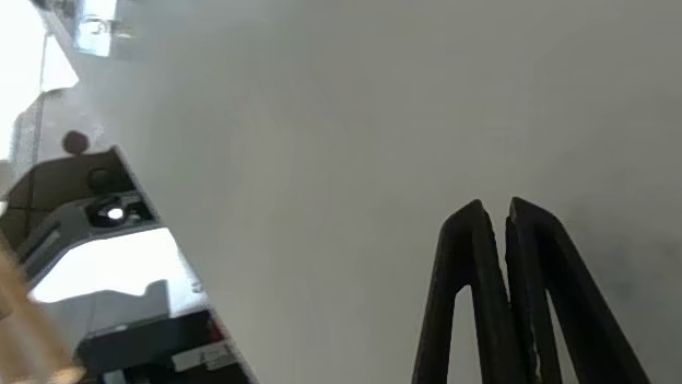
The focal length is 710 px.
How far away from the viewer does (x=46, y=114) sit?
794mm

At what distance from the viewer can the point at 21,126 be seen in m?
0.788

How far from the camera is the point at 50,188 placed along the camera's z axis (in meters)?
0.815

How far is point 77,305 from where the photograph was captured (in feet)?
2.047

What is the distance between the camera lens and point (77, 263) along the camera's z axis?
0.610 m

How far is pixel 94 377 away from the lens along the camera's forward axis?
2.319ft

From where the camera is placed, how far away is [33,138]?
31.40 inches
